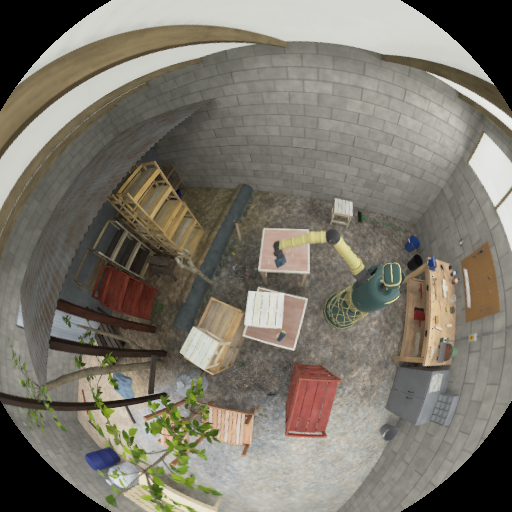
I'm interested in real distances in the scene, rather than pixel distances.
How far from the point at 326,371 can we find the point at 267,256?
5.537 feet

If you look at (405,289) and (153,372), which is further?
(405,289)

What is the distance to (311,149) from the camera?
2476mm

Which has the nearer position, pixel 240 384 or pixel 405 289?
pixel 240 384

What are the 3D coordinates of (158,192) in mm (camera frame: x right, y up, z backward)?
(-1453, 946, -2249)

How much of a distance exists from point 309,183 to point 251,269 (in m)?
2.01

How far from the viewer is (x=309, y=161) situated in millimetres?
2712

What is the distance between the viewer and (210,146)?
296.6 cm

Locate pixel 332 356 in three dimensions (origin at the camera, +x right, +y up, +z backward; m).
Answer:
(1.143, -1.501, -2.181)

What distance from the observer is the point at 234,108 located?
211.9cm

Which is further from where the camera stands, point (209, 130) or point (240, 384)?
point (209, 130)

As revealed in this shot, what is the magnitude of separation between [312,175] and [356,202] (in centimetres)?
110.0

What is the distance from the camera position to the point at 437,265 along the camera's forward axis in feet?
5.25

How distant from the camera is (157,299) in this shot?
3.03 m

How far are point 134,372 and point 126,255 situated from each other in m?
2.40

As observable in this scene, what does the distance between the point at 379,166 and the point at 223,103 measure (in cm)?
275.7

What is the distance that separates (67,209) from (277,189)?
3.88m

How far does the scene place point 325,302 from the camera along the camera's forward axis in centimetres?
252.0

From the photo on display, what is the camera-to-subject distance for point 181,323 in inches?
101.90

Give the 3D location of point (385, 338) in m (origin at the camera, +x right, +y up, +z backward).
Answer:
(2.088, -1.330, -2.102)

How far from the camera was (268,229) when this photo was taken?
8.304ft
